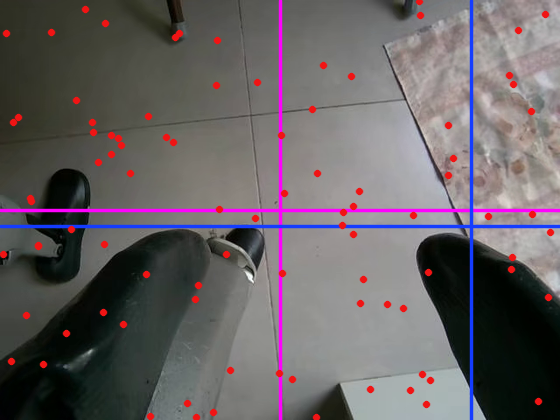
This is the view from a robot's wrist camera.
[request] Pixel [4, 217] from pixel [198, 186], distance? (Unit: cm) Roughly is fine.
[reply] 30 cm.
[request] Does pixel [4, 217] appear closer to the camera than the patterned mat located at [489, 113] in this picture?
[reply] Yes.
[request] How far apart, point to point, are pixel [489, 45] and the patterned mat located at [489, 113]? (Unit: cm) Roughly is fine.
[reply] 13 cm.
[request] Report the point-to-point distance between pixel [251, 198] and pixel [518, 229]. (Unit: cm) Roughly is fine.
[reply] 50 cm.
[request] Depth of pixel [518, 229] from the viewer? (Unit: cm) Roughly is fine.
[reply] 66 cm.
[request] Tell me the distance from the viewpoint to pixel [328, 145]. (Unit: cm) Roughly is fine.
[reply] 66 cm.
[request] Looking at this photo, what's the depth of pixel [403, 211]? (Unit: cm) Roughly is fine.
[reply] 66 cm.
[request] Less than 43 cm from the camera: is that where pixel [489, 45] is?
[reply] No.
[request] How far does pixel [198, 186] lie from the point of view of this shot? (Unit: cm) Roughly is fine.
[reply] 65 cm.
